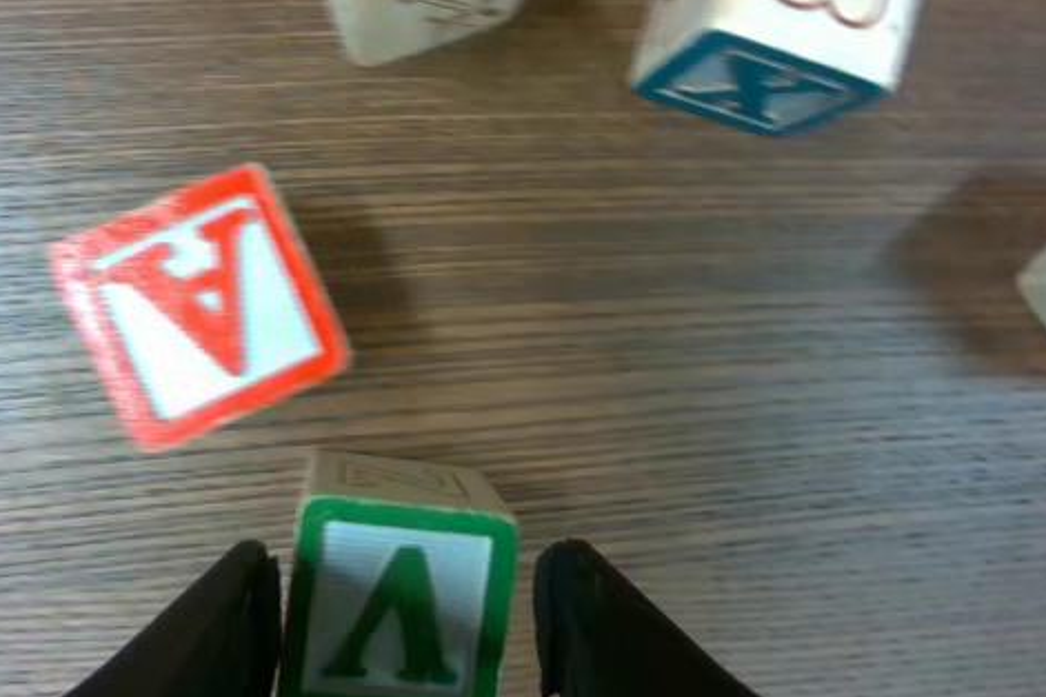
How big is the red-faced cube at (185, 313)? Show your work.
True span ≈ 3.0 cm
Edges: (91, 357), (307, 258)
Span in the image = √((307 − 91)² + (357 − 258)²) = 238 px
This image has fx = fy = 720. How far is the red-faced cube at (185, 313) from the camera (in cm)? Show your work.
Depth = focal length × true span / span in the image = 720 × 3.0 / 238 = 9.1 cm
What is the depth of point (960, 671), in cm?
13.8
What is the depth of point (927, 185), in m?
0.14
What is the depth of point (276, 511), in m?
0.12
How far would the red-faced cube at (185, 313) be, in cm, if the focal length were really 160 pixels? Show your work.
Depth = focal length × true span / span in the image = 160 × 3.0 / 238 = 2.0 cm
